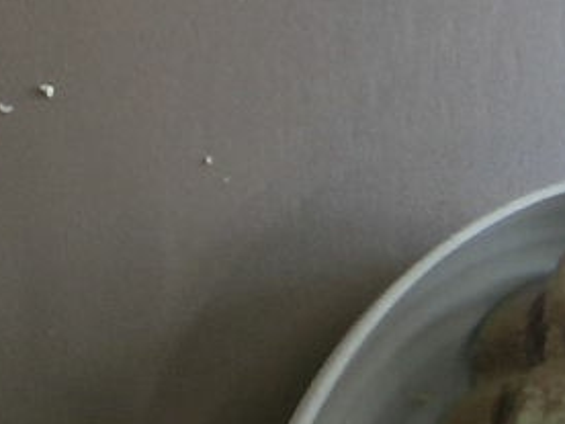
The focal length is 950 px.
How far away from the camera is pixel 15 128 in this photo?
0.175m

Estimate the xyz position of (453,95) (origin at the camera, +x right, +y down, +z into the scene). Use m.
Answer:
(0.038, -0.027, 0.220)

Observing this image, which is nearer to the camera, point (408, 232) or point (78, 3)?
point (78, 3)

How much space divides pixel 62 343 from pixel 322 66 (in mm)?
80

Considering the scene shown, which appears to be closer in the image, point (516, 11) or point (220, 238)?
point (220, 238)

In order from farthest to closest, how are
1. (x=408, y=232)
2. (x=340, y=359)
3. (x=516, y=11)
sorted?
1. (x=516, y=11)
2. (x=408, y=232)
3. (x=340, y=359)

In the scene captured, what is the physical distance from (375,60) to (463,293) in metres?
0.055

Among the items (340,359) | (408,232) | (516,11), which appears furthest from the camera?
(516,11)

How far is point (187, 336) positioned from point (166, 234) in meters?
0.020

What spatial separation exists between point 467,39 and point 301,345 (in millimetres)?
82

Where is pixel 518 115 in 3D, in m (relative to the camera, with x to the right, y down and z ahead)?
(0.054, -0.023, 0.228)

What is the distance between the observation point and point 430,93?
218mm

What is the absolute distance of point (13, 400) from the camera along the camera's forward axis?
0.170 metres

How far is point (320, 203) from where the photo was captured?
20.2cm

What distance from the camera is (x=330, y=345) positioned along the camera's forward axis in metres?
0.200

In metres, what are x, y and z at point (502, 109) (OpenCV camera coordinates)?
(0.050, -0.024, 0.226)

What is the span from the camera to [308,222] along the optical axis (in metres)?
0.200

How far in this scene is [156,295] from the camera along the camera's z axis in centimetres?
18.4

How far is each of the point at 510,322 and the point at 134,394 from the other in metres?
0.072

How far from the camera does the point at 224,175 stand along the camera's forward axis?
0.193 metres

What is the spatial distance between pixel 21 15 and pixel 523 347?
112mm

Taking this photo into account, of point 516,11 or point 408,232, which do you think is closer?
point 408,232

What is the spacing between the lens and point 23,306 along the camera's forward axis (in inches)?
6.80
